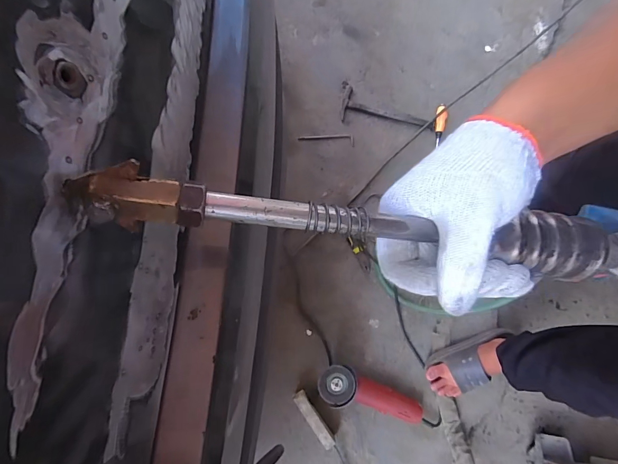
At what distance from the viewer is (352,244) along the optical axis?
1.09 metres

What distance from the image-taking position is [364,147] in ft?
3.81

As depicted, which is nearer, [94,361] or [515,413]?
[94,361]

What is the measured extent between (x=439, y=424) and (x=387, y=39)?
3.912ft

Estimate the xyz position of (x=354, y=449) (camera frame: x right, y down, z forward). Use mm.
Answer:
(124, 578, 972)

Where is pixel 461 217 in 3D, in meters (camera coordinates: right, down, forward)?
(0.085, -0.008, 0.202)

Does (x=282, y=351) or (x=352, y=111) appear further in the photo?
(x=352, y=111)

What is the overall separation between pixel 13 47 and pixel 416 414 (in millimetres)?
1053

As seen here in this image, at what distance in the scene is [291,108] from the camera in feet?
3.83

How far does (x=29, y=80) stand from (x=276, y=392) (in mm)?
986

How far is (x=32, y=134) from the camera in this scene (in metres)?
0.17

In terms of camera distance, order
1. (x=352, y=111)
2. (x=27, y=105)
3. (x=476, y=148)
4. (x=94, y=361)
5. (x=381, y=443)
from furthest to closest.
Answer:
(x=352, y=111) > (x=381, y=443) > (x=476, y=148) > (x=94, y=361) > (x=27, y=105)

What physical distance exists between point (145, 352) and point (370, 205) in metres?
0.95

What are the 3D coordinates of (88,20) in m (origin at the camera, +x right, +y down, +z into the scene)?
(-0.115, -0.110, 0.196)

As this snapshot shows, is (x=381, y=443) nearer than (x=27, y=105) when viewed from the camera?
No

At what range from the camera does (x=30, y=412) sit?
0.17 meters

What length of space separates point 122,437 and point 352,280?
0.89 m

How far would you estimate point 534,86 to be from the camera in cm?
24.6

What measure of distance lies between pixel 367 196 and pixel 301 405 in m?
0.62

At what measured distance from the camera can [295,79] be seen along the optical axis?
119.9 cm

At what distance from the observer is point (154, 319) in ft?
0.80

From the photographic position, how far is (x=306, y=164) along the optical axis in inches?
45.79

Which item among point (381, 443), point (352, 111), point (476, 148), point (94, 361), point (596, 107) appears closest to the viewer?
point (94, 361)
